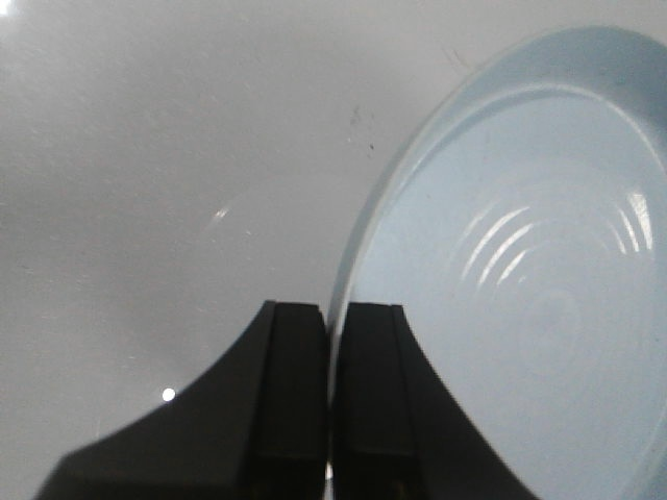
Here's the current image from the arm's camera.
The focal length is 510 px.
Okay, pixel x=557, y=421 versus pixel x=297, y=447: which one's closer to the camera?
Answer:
pixel x=297, y=447
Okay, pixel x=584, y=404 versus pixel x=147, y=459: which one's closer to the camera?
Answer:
pixel x=147, y=459
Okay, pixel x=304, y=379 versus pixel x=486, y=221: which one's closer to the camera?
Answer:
pixel x=304, y=379
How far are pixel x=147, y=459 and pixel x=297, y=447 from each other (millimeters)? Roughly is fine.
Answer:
20 mm
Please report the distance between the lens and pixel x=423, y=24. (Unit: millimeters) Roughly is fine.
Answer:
276 mm
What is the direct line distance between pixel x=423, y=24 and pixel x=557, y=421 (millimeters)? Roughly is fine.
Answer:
206 mm
